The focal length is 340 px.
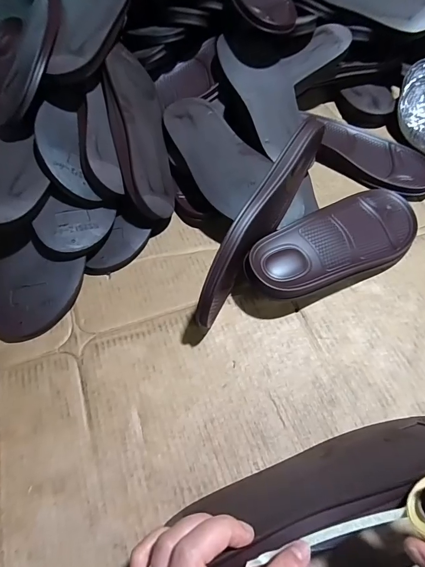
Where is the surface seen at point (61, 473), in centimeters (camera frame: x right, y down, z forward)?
(-13.1, 16.4, 29.7)

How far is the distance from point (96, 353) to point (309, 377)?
219mm

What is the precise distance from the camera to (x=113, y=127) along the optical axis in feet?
1.399

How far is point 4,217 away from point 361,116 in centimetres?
54.9

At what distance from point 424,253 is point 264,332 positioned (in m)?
0.230

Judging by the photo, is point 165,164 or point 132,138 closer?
point 132,138

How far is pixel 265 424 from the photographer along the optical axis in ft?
1.048

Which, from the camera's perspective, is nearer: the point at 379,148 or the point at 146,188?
the point at 146,188

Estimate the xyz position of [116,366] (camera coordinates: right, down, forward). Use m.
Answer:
(-0.098, 0.085, 0.349)

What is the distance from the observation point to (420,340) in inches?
14.20

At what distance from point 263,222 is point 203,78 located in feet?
1.030

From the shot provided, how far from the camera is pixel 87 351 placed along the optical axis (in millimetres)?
358

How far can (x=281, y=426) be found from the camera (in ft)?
1.045

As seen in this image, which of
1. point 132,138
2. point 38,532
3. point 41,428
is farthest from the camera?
point 132,138

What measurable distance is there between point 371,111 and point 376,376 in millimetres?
439

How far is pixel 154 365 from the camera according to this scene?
0.350 meters

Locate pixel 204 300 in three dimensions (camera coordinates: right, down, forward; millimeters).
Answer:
(-7, 15, 314)

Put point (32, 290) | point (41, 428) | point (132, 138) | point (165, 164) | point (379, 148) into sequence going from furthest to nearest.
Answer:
1. point (379, 148)
2. point (165, 164)
3. point (132, 138)
4. point (32, 290)
5. point (41, 428)

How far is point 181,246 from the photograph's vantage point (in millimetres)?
437

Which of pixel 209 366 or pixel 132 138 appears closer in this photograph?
pixel 209 366

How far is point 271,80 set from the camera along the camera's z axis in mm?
519

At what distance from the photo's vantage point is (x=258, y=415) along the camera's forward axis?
1.063 ft

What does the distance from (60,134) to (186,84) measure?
0.235m
